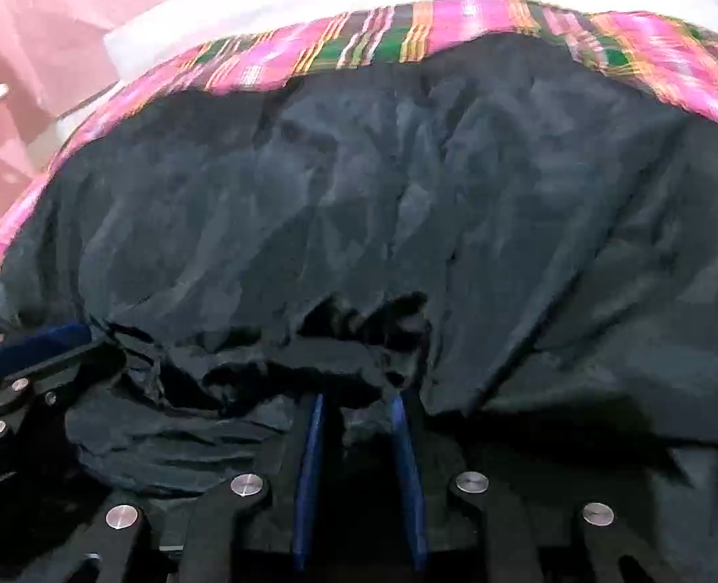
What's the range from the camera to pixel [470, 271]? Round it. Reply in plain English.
In this image, the depth of pixel [470, 271] is roughly 13 cm.
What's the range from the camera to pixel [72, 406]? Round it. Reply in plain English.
In this image, the depth of pixel [72, 406] is roughly 12 cm.
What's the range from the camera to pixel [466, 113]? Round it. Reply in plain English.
In this image, the depth of pixel [466, 113] is roughly 15 cm.
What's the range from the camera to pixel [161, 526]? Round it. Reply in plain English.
In this image, the depth of pixel [161, 526] is roughly 6 cm.
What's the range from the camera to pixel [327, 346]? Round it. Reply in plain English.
In this image, the depth of pixel [327, 346] is roughly 13 cm.
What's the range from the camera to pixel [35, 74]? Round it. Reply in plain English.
In this image, the depth of pixel [35, 74] is roughly 77 cm.
